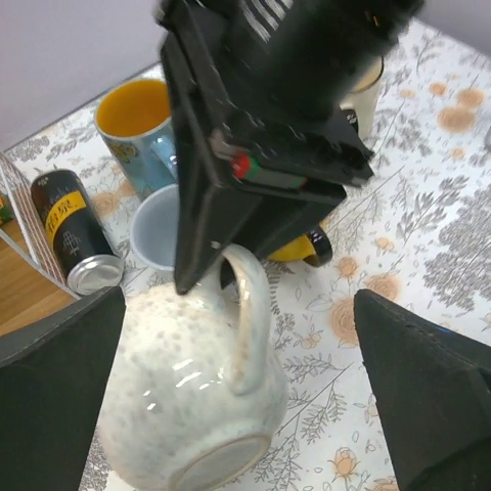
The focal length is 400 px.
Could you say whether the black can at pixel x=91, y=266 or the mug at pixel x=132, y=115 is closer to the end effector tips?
If you compare the black can at pixel x=91, y=266 and the mug at pixel x=132, y=115, the one nearest the gripper jaws is the black can.
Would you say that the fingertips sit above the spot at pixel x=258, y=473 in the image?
Yes.
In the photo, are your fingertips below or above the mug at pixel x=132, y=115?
The fingertips appear below the mug at pixel x=132, y=115 in the photo.
